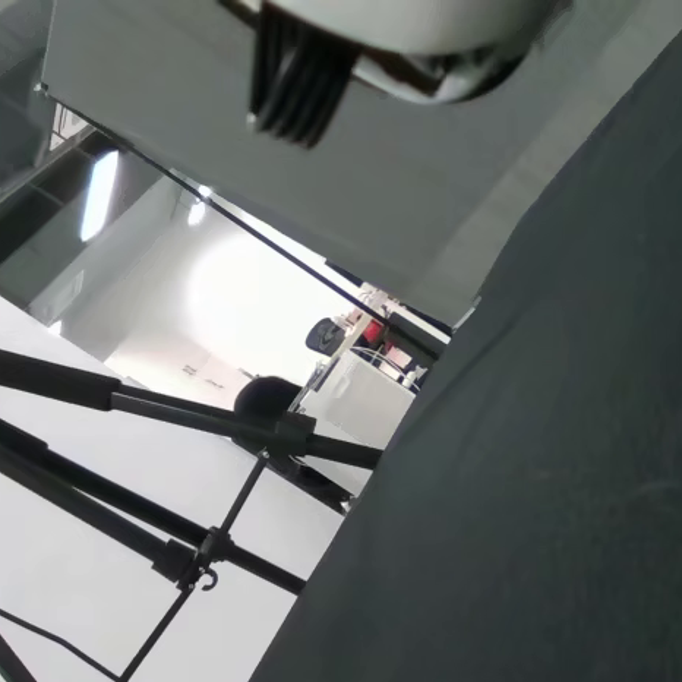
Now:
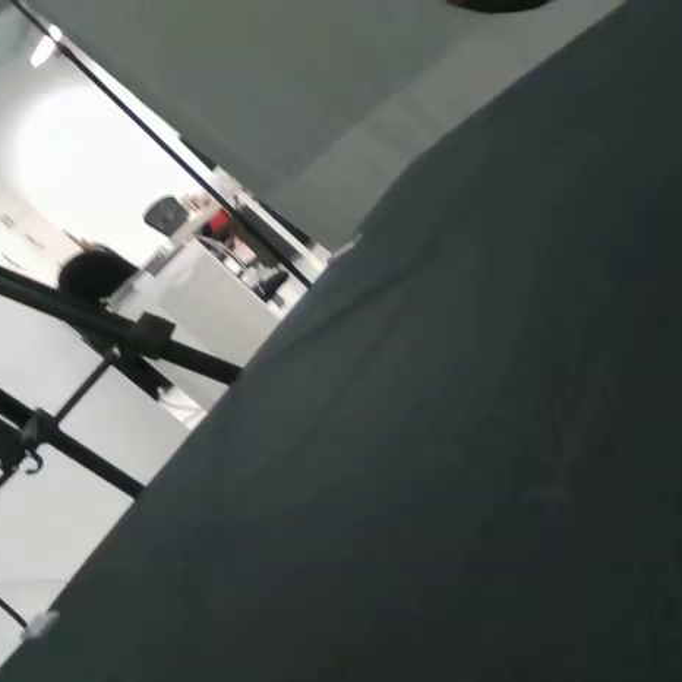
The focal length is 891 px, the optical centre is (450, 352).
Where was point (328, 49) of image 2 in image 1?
[437, 143]
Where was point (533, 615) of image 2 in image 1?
[644, 620]
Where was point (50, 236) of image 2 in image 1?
[228, 377]
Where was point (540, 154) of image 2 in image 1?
[631, 169]
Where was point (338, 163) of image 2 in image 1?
[466, 248]
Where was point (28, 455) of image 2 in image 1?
[203, 572]
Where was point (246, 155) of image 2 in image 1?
[380, 260]
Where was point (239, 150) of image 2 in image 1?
[372, 256]
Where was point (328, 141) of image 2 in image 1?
[452, 229]
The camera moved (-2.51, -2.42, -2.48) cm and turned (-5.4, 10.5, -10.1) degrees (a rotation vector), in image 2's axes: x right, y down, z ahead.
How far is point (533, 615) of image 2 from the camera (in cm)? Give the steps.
In image 1: (644, 620)
Lens distortion: small
Without the rotation = (644, 620) rotated by (5.4, -10.5, 10.1) degrees = (435, 541)
Shift in x = 435 - 533 = -98 px
Pixels from centre = 435 - 450 = -15 px
Depth = (focal length * move right - pixels from centre * move ahead) / shift = (891 * (-2.51) - (-15) * (-2.48)) / (-98) = (-2236.41 - 37.2) / (-98) = -2273.61 / (-98) = 23.2 cm
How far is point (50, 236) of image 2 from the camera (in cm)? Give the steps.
In image 1: (228, 377)
Lens distortion: small
Without the rotation = (228, 377) rotated by (5.4, -10.5, 10.1) degrees = (50, 235)
Shift in y = 235 - 236 = -1 px, too small to triangulate
Depth by eye ~ 706.3 cm
